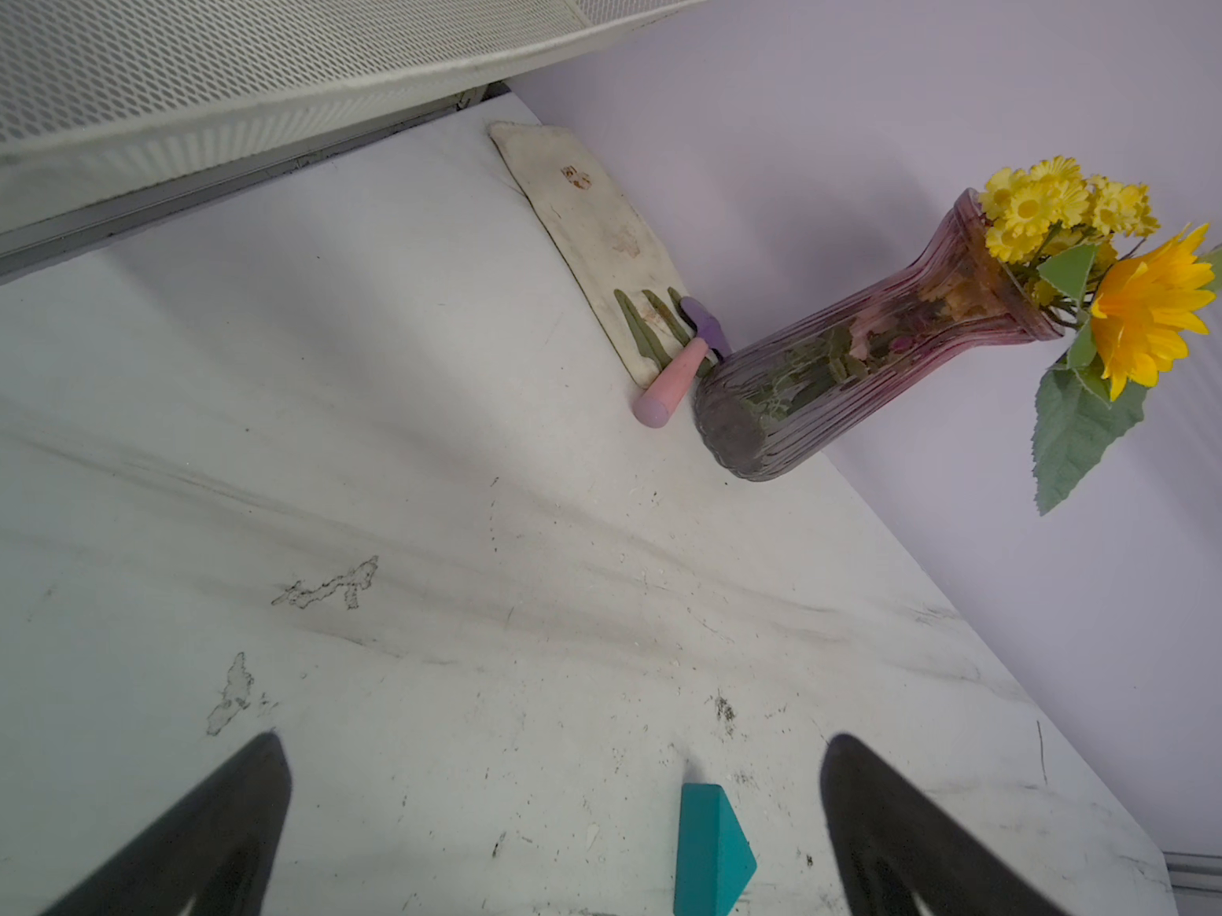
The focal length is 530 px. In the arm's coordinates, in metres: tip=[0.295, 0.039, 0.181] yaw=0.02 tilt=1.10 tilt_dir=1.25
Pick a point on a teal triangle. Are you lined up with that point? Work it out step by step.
Teal triangle: at (718, 866)
Where the gripper would land if it went straight down: (325, 791)
Offset right in the picture ≈ 0.186 m
Offset up in the picture ≈ -0.032 m
Picture right, in the arm's axes = (cos(yaw), sin(yaw)) = (cos(0.02), sin(0.02)) = (1.000, 0.020)
Picture up, in the arm's axes = (-sin(yaw), cos(yaw)) = (-0.020, 1.000)
Move = offset right × picture right + offset up × picture up = 0.186 × (1.000, 0.020) + (-0.032) × (-0.020, 1.000) = (0.187, -0.028) m
Target = tip + move = (0.295, 0.039) + (0.187, -0.028) = (0.482, 0.011) m
Distance to move = √(0.187² + (-0.028)²) = 0.189 m
Lined up (within 0.02 m)? 0.189 ≥ 0.02, so no
